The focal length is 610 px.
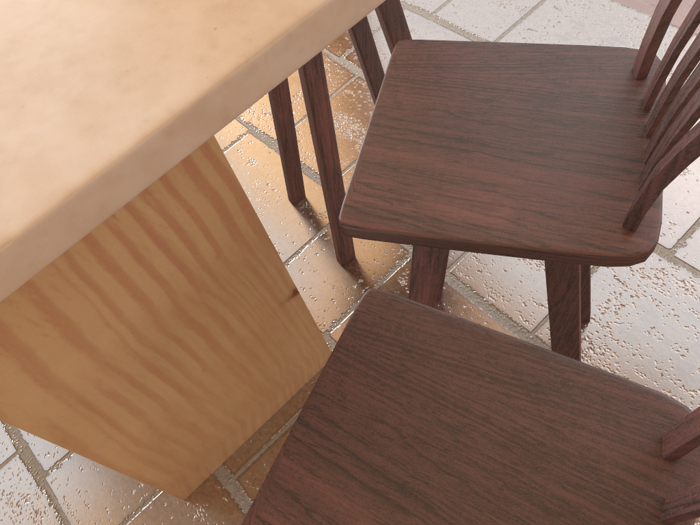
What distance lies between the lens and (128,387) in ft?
3.76

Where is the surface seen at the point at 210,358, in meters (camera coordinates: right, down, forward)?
(-0.29, 0.20, 1.28)

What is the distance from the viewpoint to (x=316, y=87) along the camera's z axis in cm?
136

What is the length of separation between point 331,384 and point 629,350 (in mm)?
1098

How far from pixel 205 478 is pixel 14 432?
0.63m

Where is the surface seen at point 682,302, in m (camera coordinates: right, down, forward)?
(0.87, 0.10, 1.59)

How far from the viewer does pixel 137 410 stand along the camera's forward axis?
1206mm

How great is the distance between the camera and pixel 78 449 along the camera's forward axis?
1.15 m

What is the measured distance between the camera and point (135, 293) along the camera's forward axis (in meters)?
1.02

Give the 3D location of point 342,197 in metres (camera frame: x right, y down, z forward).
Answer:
(-0.02, -0.18, 1.64)

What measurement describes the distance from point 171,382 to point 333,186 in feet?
2.15

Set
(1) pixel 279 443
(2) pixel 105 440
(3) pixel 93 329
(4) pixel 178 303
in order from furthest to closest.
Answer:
(1) pixel 279 443 → (2) pixel 105 440 → (4) pixel 178 303 → (3) pixel 93 329

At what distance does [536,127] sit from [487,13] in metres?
1.62

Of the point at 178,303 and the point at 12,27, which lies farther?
the point at 178,303

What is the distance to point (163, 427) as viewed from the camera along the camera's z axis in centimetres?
131

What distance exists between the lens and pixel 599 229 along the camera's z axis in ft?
2.57

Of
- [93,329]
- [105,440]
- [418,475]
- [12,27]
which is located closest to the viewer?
[12,27]

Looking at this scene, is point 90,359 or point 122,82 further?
point 90,359

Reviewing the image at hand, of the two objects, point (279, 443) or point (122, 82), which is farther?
point (279, 443)

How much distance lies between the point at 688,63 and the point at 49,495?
175 centimetres

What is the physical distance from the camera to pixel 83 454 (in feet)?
3.83

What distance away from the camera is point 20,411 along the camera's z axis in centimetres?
99

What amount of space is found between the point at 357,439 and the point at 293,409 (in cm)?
97
